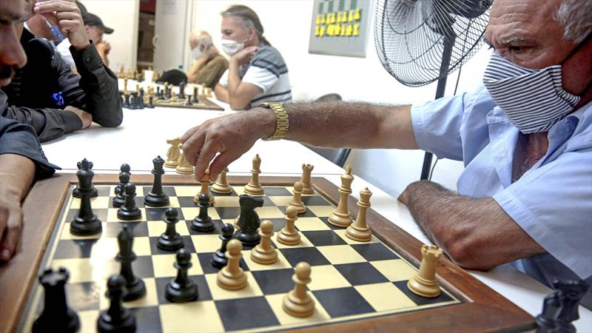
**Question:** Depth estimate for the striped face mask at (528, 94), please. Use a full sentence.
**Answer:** The z-distance from the camera to the striped face mask at (528, 94) is 100.8 cm.

